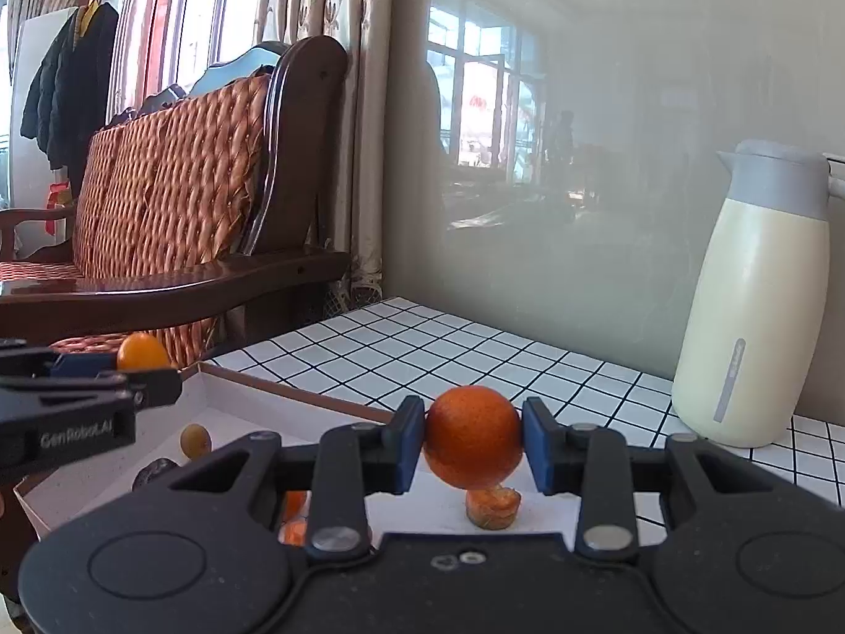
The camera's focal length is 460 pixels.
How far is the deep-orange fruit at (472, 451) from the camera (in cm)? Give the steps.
Actual span: about 3.0 cm
Edges: (470, 386), (474, 488)
Span in the image = sqrt((474 - 470)^2 + (488 - 386)^2) = 102 px
Depth = focal length * actual span / span in the image = 460 * 3.0 / 102 = 13.5 cm
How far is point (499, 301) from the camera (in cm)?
65.1
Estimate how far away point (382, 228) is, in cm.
74.6
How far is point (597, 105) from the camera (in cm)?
51.7
